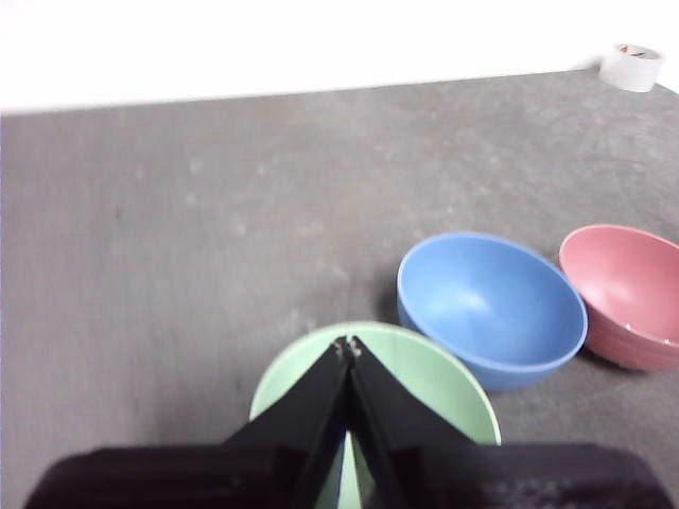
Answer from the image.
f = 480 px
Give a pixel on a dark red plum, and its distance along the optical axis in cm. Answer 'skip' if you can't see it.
skip
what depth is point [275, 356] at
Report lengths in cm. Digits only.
40.9
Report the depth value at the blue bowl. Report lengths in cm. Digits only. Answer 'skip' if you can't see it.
44.8
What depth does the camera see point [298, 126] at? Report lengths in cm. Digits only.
71.7
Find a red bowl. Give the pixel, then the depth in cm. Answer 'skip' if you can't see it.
[624, 294], 48.1 cm
